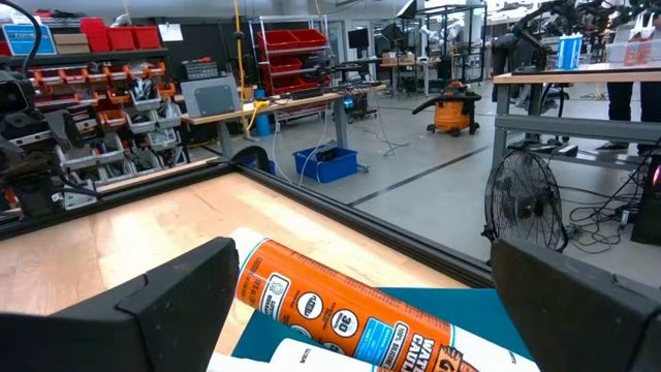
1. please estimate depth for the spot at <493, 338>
0.8 feet.
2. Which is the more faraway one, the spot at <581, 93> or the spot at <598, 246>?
The spot at <581, 93>.
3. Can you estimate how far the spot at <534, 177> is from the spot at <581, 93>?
10.0 feet.
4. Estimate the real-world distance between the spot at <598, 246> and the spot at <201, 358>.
7.1 feet.
